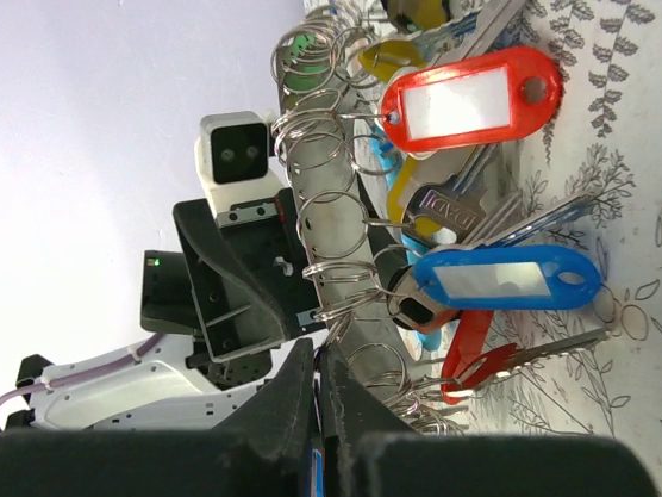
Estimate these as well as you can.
- the red tag at pixel (492,98) camera distance: 12.2 centimetres.
- true length of the red tag at pixel (492,98): 5.1 centimetres.
- the red tag at pixel (492,98) grasp width: 2.2 centimetres.
